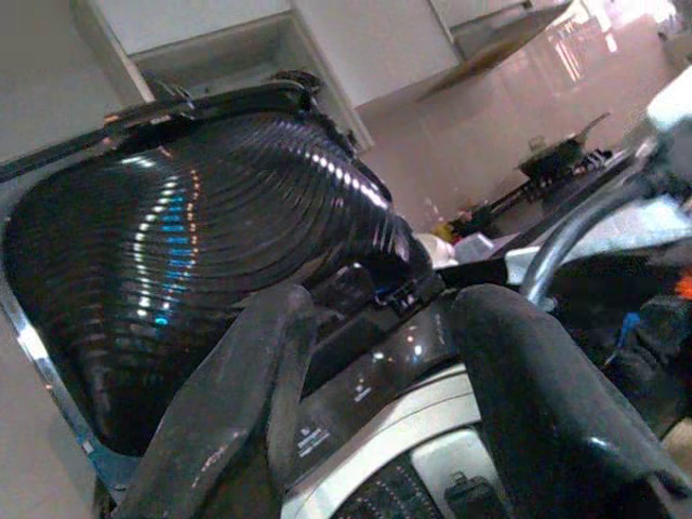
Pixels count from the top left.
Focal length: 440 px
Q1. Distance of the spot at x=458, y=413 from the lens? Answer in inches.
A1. 22.0 in

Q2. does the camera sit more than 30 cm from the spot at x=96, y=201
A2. yes

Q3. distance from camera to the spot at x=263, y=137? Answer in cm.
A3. 53.3 cm

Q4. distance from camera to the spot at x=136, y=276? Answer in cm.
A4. 43.2 cm

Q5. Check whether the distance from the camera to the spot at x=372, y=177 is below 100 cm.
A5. yes

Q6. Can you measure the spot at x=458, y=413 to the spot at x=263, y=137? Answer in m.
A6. 0.423 m

